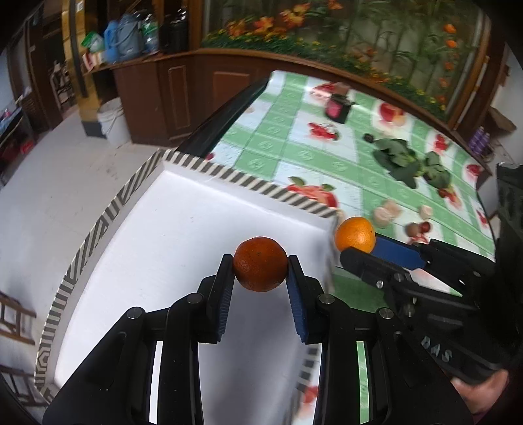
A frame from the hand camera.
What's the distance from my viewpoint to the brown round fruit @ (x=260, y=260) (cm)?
roughly 10.7 cm
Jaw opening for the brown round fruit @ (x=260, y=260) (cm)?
roughly 3.1 cm
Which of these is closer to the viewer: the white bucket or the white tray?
the white tray
